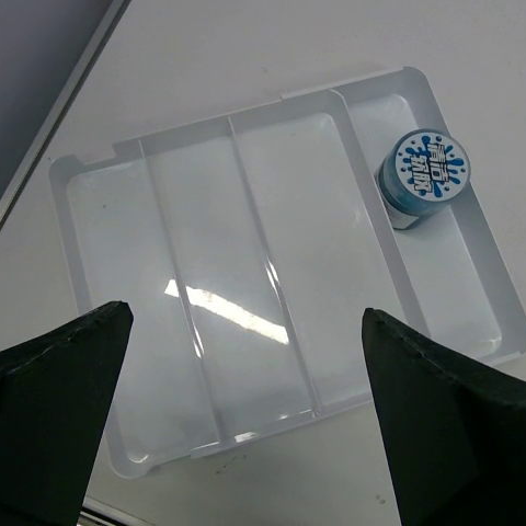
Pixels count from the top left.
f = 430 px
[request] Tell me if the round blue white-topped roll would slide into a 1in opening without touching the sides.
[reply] no
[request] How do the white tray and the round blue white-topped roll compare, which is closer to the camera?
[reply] the round blue white-topped roll
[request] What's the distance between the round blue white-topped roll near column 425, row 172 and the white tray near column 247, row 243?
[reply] about 6in
